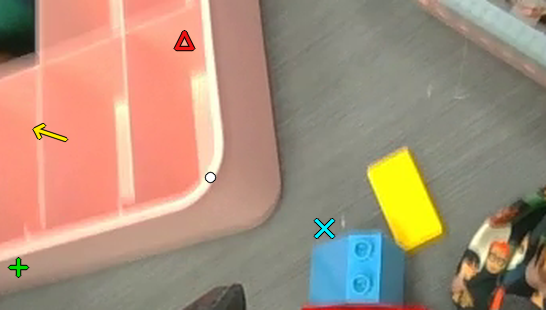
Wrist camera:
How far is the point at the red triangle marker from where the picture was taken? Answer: It's about 0.420 m away.
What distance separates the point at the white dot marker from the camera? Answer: Maybe 0.333 m.
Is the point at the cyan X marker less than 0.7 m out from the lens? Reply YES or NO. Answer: YES.
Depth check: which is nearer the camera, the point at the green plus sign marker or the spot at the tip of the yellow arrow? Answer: The point at the green plus sign marker is nearer the lens.
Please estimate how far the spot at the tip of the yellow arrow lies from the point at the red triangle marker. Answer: It's about 0.135 m.
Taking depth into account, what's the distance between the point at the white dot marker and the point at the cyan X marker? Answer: roughly 0.088 m
